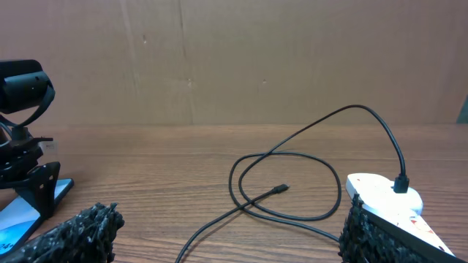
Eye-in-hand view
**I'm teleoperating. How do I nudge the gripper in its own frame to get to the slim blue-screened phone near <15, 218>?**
32.4 cm left, 19.4 cm down, 19.1 cm forward.

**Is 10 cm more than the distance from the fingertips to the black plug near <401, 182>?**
Nope.

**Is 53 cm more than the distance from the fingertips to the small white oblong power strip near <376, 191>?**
Yep.

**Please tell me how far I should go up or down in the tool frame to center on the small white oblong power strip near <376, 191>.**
12.2 cm down.

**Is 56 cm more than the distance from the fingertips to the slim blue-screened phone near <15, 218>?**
Yep.

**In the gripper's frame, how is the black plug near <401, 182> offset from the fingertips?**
20.1 cm right, 10.1 cm down, 15.9 cm forward.

